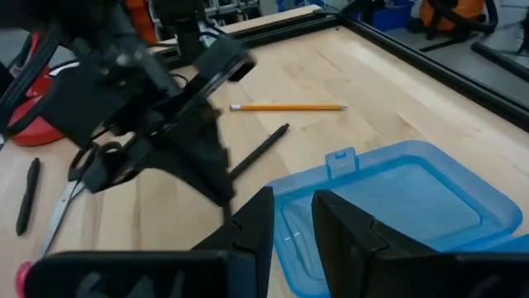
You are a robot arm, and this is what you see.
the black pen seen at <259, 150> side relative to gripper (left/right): Left.
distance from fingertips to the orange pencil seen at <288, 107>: 33 cm.
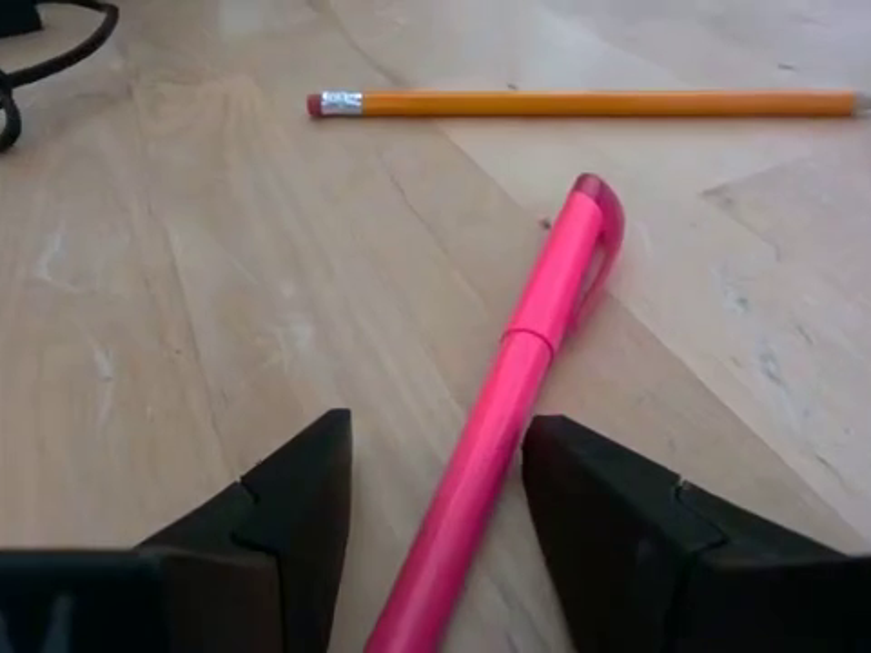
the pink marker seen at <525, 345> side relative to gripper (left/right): Right.
